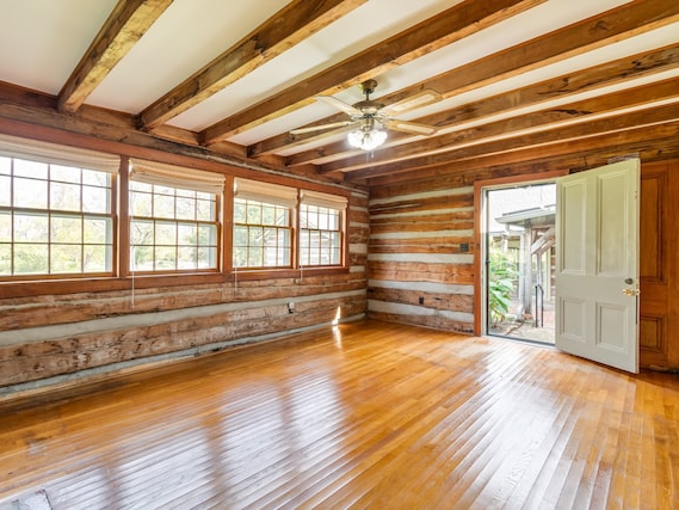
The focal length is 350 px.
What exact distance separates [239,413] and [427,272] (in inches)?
164

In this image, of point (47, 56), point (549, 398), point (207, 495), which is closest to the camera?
point (207, 495)

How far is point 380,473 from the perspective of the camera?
2.10 metres

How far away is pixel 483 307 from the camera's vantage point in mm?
5548

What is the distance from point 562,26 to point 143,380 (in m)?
4.64

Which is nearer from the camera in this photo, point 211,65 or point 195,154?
point 211,65

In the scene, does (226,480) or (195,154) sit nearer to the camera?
(226,480)

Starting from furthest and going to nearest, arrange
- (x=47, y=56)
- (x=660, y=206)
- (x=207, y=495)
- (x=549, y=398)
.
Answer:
1. (x=660, y=206)
2. (x=549, y=398)
3. (x=47, y=56)
4. (x=207, y=495)

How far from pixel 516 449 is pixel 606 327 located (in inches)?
104

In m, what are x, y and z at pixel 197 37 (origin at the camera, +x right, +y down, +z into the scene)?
(-0.98, -1.50, 2.35)

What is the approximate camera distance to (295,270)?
215 inches

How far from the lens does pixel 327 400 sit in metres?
3.10

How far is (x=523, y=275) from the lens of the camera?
7558 millimetres

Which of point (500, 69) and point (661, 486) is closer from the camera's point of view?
point (661, 486)

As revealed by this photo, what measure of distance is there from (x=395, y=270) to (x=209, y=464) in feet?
15.9

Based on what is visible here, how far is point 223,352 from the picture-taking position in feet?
14.7

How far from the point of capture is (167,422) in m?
2.67

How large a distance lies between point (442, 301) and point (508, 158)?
2.45m

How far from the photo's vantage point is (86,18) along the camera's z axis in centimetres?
216

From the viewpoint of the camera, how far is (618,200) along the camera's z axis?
158 inches

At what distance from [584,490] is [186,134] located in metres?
4.81

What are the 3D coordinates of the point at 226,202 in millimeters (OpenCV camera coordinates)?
(-1521, -701, 4582)

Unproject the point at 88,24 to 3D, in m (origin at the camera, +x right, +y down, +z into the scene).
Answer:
(-1.65, -1.51, 2.22)
